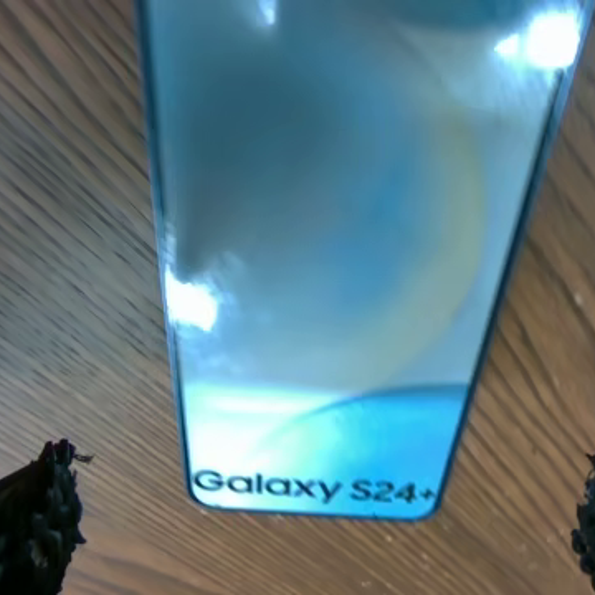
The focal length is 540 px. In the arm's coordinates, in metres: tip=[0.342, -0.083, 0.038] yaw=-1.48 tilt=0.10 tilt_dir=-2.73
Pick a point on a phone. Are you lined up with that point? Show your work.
Phone: at (352, 114)
Spot straight below the gripper: (328, 352)
Gap right in the picture ≈ 0.005 m
Gap up in the picture ≈ 0.056 m
Picture right, in the arm's axes = (cos(yaw), sin(yaw)) = (cos(-1.48), sin(-1.48)) = (0.091, -0.996)
Picture up, in the arm's axes = (-sin(yaw), cos(yaw)) = (0.996, 0.091)
Move = gap right * picture right + gap up * picture up = 0.005 * (0.091, -0.996) + 0.056 * (0.996, 0.091) = (0.056, 0.000) m
Goal = tip + move = (0.342, -0.083) + (0.056, 0.000) = (0.398, -0.083) m
Distance to move = sqrt(0.056^2 + 0.000^2) = 0.056 m
Lined up (within 0.02 m)? 0.056 >= 0.02, so no
